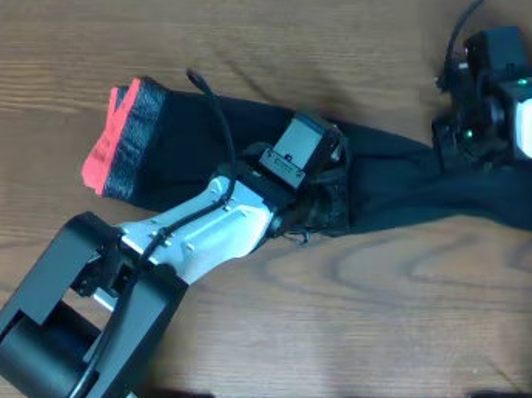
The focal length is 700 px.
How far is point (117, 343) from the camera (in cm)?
45.0
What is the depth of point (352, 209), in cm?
79.9
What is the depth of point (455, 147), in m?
0.851
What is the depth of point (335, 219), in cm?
80.7
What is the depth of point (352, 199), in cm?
80.1
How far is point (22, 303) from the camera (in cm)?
46.3
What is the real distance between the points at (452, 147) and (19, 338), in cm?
55.3
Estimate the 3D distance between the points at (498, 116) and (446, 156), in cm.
16.4
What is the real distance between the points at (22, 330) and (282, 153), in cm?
32.1
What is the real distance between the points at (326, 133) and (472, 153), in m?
0.226
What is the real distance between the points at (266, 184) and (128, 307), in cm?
24.1
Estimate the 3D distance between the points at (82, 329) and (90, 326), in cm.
0.9
